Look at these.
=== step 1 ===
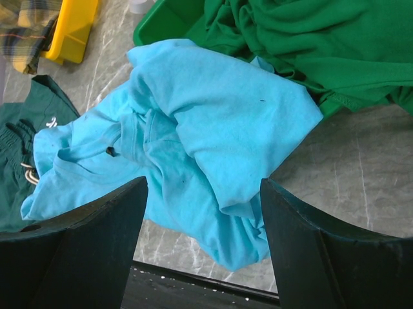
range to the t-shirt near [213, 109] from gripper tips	4 inches
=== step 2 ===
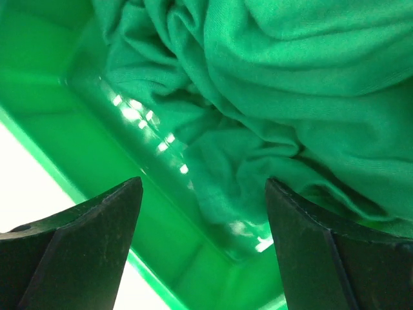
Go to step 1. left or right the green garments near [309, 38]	Right
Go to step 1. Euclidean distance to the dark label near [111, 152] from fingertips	11 inches
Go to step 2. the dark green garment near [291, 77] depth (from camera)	4 inches
